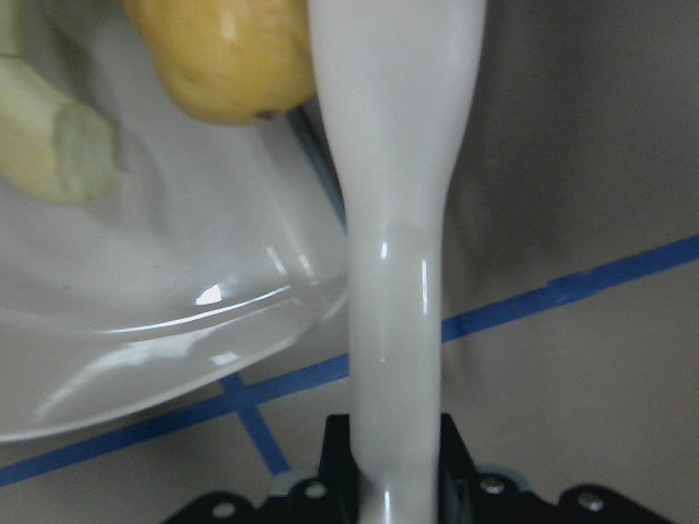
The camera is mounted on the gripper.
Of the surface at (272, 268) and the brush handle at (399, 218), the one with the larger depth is the surface at (272, 268).
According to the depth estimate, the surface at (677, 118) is 170 mm from the camera.
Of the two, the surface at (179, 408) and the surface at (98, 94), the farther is the surface at (179, 408).
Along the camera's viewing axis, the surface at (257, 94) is 133 mm out.
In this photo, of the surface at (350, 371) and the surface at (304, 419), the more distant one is the surface at (304, 419).
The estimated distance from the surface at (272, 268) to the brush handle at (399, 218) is 93 mm.
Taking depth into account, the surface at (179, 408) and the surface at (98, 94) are 132 mm apart.
